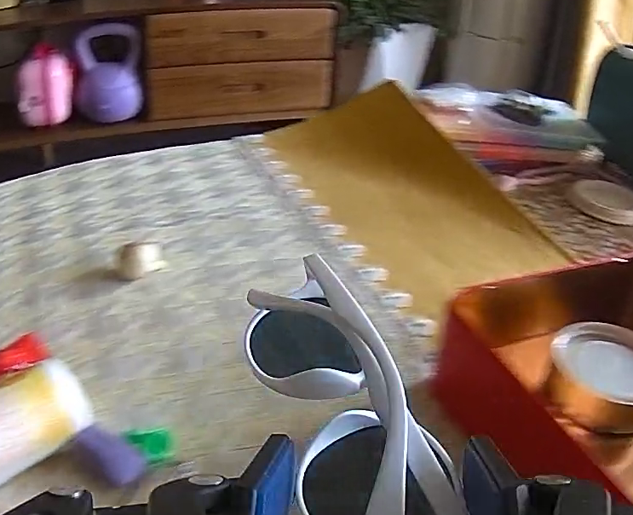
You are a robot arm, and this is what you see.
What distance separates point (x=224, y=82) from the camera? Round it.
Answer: Estimated at 166 centimetres.
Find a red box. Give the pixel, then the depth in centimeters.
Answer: (x=523, y=411), 28 centimetres
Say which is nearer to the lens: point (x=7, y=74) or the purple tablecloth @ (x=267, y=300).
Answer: I don't see a purple tablecloth.
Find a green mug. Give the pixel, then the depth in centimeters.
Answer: This image doesn't seem to have a green mug in it.
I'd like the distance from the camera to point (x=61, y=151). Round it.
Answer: I'd say 173 centimetres.
